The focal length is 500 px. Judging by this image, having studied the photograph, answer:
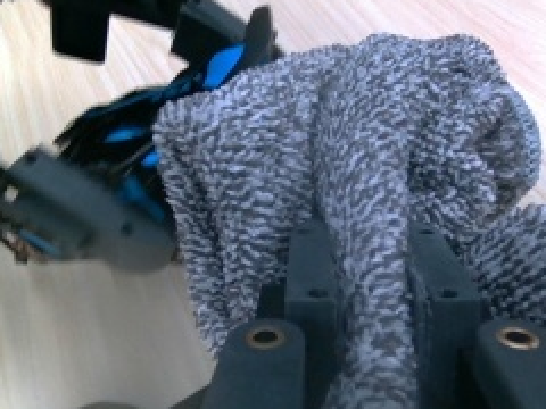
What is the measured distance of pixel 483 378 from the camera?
0.062 meters

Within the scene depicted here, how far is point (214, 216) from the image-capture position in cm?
10.1

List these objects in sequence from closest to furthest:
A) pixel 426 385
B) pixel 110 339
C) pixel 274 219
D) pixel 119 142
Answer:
pixel 426 385 → pixel 274 219 → pixel 119 142 → pixel 110 339

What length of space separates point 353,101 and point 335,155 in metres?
0.013

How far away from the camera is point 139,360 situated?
0.217m

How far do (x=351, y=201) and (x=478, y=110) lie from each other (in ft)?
0.122

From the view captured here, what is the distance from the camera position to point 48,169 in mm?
118

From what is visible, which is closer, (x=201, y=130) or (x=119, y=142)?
(x=201, y=130)

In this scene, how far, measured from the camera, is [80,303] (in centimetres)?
24.1

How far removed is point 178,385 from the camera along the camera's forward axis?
20.7cm

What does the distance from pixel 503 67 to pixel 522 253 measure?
8.72 inches

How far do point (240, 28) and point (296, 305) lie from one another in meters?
0.110

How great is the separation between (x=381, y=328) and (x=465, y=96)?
0.058m

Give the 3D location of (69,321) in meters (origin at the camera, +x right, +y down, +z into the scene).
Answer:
(-0.094, 0.055, 0.237)

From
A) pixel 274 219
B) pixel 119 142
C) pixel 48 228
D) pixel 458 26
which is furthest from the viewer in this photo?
pixel 458 26

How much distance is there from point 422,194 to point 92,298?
18.8cm

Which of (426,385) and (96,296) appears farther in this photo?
(96,296)

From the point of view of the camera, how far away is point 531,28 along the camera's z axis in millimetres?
284

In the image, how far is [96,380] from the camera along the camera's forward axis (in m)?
0.216

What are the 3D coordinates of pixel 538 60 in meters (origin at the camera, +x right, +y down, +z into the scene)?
(0.149, -0.082, 0.269)

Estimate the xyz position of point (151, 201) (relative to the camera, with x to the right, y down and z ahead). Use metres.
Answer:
(-0.032, -0.001, 0.135)

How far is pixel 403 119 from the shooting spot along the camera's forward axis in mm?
97

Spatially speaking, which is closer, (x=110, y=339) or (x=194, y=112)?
(x=194, y=112)
